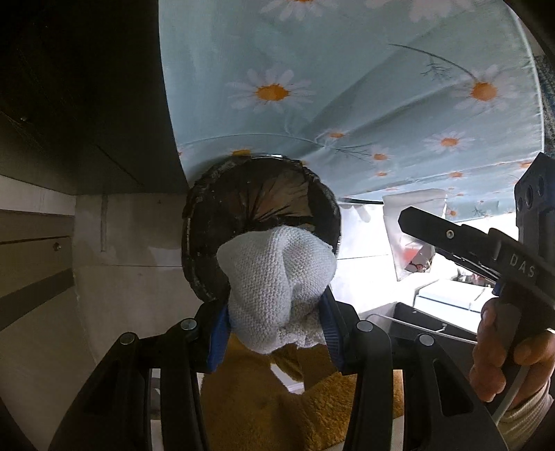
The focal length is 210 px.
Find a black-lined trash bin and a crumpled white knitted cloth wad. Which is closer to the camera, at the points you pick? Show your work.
Black-lined trash bin: at (256, 215), depth ~ 44.1 cm
Crumpled white knitted cloth wad: at (277, 284), depth ~ 8.8 cm
Compare the depths: 8.8 < 44.1
Answer: crumpled white knitted cloth wad
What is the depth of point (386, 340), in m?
0.065
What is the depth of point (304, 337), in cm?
9.9
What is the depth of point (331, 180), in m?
0.386
